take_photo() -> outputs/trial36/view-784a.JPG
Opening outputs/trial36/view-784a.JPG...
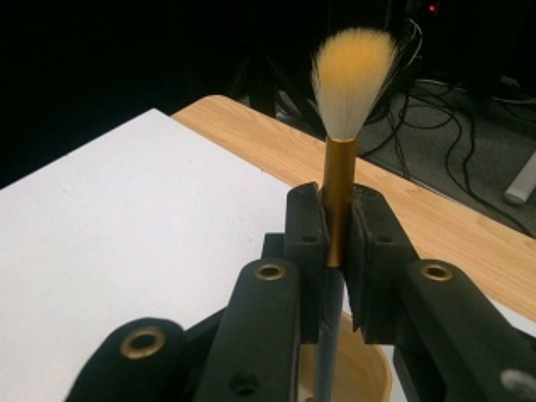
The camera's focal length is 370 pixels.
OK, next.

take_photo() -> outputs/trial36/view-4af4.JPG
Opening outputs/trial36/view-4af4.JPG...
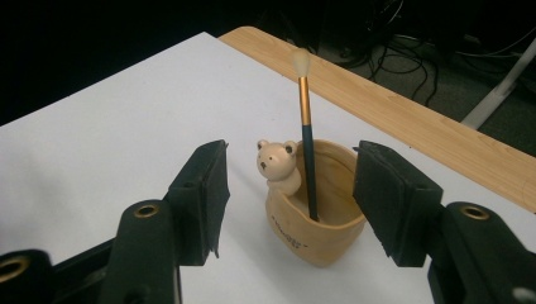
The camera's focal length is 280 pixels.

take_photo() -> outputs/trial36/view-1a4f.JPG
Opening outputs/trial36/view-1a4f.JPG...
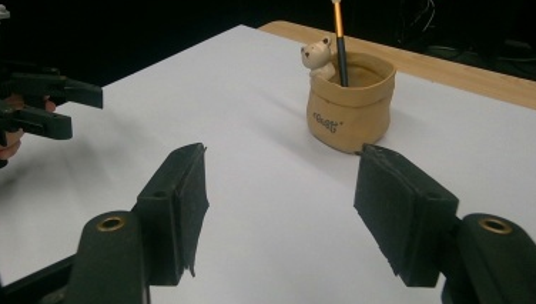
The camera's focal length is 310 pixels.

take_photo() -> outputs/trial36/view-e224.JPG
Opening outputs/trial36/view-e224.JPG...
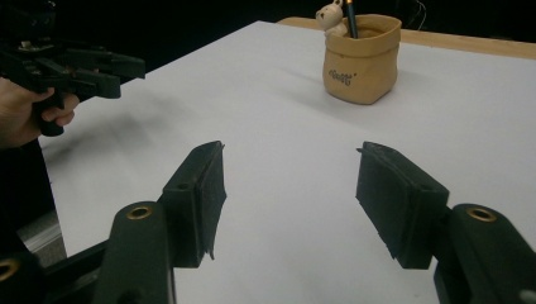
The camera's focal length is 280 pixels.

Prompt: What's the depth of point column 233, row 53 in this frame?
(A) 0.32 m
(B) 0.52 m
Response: B

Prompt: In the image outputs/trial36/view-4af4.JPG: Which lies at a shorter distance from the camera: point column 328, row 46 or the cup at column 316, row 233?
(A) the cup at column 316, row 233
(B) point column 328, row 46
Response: A

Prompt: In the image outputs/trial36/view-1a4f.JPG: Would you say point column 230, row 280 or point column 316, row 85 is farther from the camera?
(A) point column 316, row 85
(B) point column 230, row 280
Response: A

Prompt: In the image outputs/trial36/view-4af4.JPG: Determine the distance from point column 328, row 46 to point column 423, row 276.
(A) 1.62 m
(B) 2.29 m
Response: A

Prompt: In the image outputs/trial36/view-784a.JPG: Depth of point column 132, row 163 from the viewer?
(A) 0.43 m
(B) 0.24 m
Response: A

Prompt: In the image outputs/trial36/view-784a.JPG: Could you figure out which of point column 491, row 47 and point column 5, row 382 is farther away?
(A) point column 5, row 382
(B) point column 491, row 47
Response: B

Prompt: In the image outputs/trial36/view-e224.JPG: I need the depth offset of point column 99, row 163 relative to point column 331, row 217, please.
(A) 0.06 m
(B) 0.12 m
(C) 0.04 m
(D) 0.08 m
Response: B

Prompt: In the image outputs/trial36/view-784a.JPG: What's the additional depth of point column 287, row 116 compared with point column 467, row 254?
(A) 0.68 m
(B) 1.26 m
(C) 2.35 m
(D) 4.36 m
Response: B

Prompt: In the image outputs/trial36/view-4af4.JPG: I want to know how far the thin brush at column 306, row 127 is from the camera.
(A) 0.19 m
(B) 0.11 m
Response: A

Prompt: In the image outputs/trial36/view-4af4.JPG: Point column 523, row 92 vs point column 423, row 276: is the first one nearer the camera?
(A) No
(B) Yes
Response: A

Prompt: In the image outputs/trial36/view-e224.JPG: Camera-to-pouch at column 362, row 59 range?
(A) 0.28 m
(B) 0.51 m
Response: A

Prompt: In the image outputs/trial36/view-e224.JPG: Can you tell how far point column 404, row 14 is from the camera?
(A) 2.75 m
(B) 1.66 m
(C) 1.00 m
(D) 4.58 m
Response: B

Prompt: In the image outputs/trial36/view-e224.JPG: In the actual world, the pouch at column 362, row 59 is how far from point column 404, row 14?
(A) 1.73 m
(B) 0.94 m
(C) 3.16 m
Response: A

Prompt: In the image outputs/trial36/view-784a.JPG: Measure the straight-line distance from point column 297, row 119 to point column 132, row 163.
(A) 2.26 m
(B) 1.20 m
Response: B

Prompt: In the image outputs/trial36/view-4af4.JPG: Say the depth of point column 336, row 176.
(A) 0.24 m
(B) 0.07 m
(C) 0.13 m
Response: A

